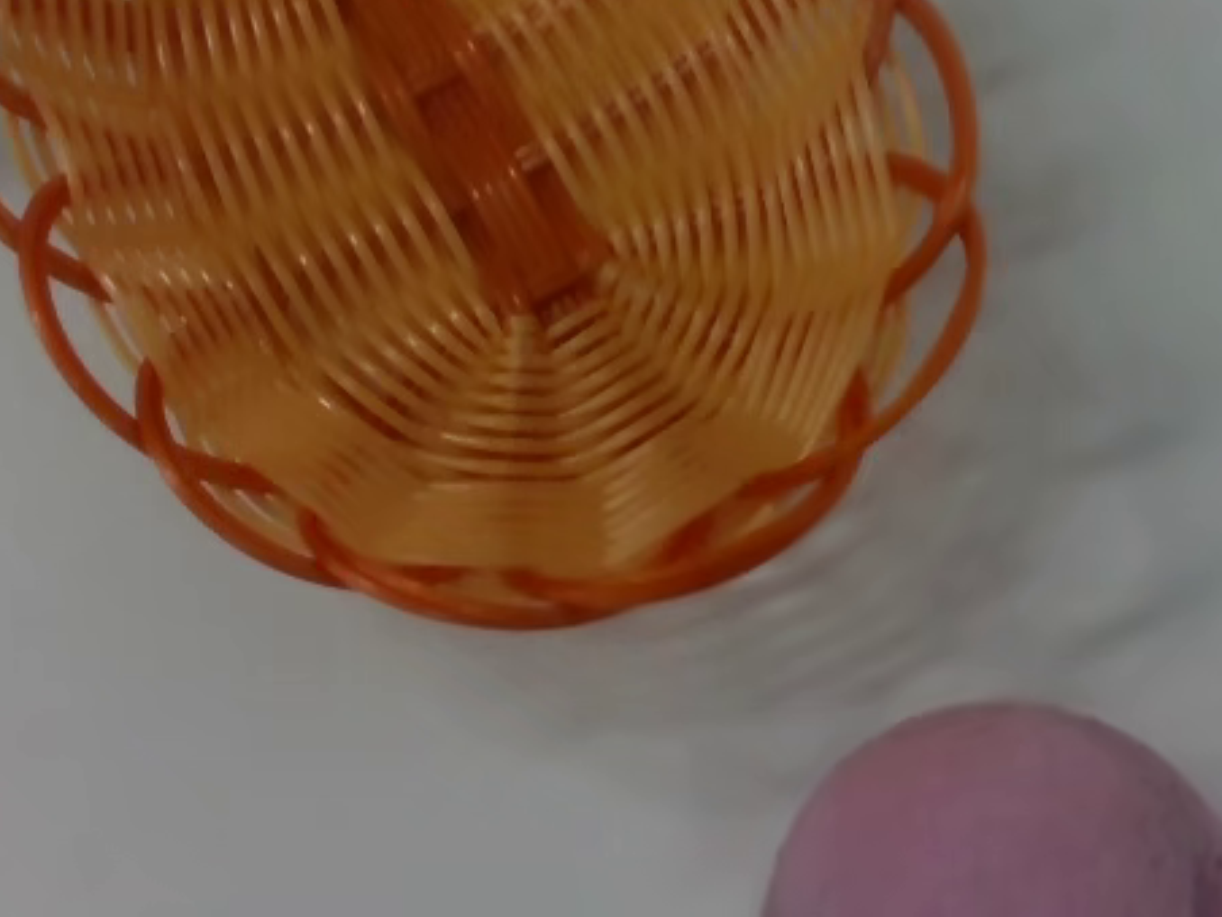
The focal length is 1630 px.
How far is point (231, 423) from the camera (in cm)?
20.9
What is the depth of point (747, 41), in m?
0.231
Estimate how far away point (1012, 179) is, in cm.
24.2
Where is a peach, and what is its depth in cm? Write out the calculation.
Location: (1009, 820)
Endpoints: (801, 808), (1212, 808)
Size in the image = 1212 - 801 = 411 px
True size ≈ 4.9 cm
Distance = focal length · true size / size in the image = 1630 · 4.9 / 411 = 19.4 cm
